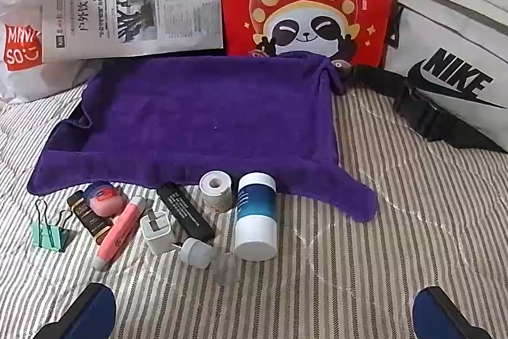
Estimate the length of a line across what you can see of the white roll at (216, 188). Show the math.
Actual size ≈ 3.8 cm
Edge pixels: (216, 170), (216, 210)
Size in pixels = 210 - 170 = 40 px
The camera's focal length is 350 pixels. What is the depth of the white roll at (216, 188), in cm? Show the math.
Depth = focal length × actual size / size in pixels = 350 × 3.8 / 40 = 33.2 cm
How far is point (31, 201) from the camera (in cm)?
36.0
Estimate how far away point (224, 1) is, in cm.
42.9
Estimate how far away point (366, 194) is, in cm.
32.1
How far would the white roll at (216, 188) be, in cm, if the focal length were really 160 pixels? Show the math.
Depth = focal length × actual size / size in pixels = 160 × 3.8 / 40 = 15.2 cm
